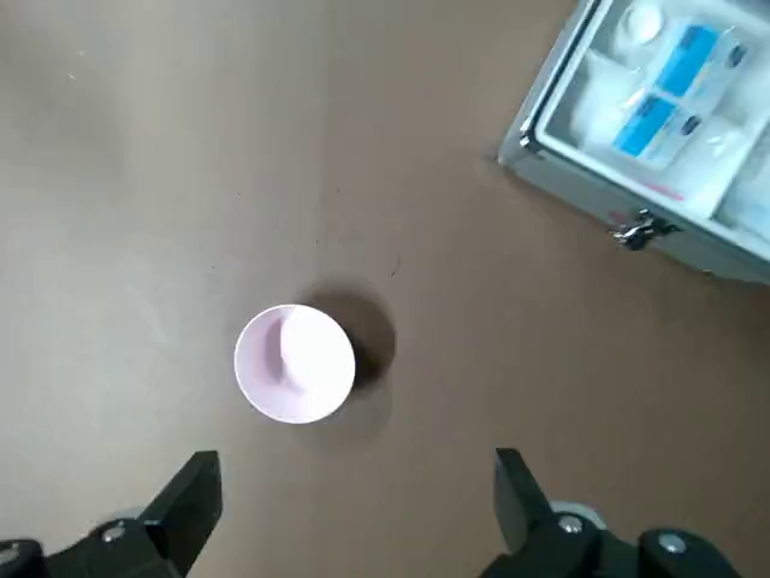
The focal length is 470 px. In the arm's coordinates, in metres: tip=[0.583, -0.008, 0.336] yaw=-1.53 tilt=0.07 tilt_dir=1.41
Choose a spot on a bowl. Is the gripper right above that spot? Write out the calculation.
Bowl: pixel (296, 361)
Spot straight below the gripper: (400, 311)
Gap right in the picture ≈ -0.111 m
Gap up in the picture ≈ -0.055 m
Picture right, in the arm's axes = (cos(yaw), sin(yaw)) = (cos(-1.53), sin(-1.53)) = (0.041, -0.999)
Picture up, in the arm's axes = (-sin(yaw), cos(yaw)) = (0.999, 0.041)
Move = gap right × picture right + gap up × picture up = -0.111 × (0.041, -0.999) + (-0.055) × (0.999, 0.041) = (-0.059, 0.109) m
Target = tip + move = (0.583, -0.008) + (-0.059, 0.109) = (0.524, 0.101) m
Length of the move = √((-0.059)² + 0.109²) = 0.124 m
Lined up (within 0.02 m)? 0.124 ≥ 0.02, so no
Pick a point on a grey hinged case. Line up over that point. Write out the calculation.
Grey hinged case: pixel (674, 121)
Spot straight below the gripper: (400, 311)
Gap right in the picture ≈ 0.209 m
Gap up in the picture ≈ 0.159 m
Picture right, in the arm's axes = (cos(yaw), sin(yaw)) = (cos(-1.53), sin(-1.53)) = (0.041, -0.999)
Picture up, in the arm's axes = (-sin(yaw), cos(yaw)) = (0.999, 0.041)
Move = gap right × picture right + gap up × picture up = 0.209 × (0.041, -0.999) + 0.159 × (0.999, 0.041) = (0.167, -0.202) m
Target = tip + move = (0.583, -0.008) + (0.167, -0.202) = (0.750, -0.210) m
Length of the move = √(0.167² + (-0.202)²) = 0.262 m
Already lined up (within 0.02 m)? 0.262 ≥ 0.02, so no
